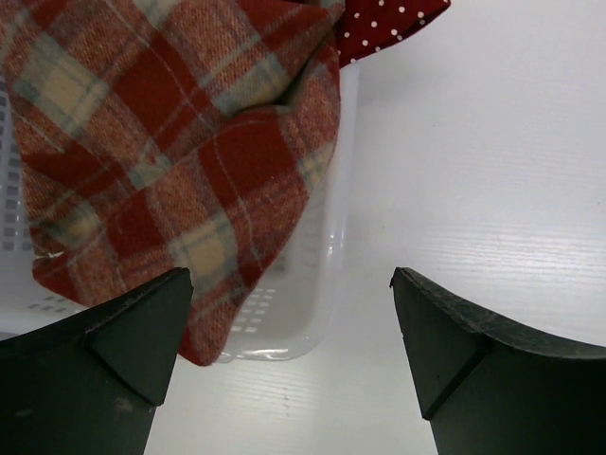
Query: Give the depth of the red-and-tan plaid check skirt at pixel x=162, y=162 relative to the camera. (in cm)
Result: 23.7 cm
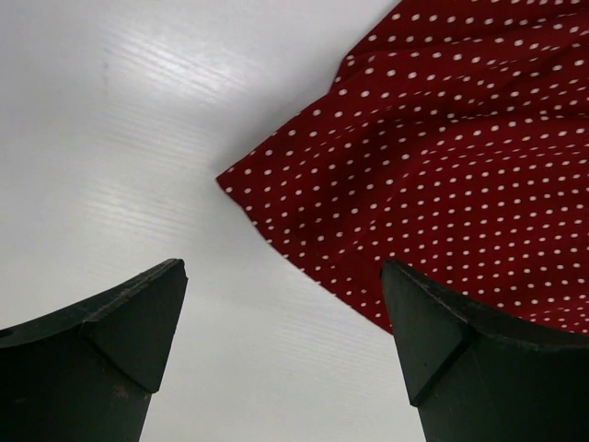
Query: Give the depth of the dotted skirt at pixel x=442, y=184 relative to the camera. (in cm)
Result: 26.0 cm
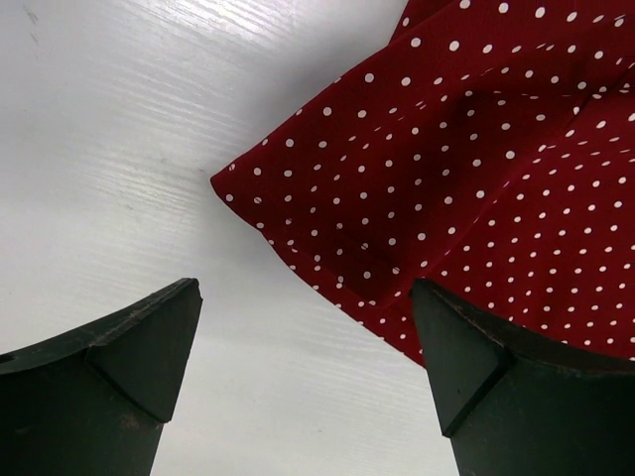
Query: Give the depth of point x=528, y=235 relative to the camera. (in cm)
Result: 19.7 cm
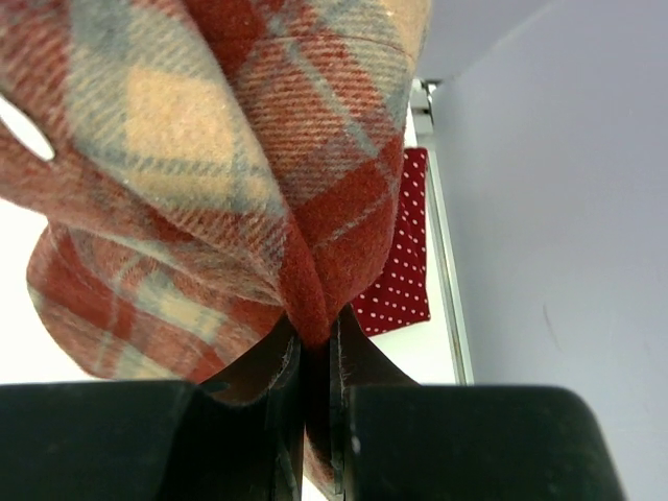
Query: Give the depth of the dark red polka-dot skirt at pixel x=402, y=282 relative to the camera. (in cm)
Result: 38.0 cm
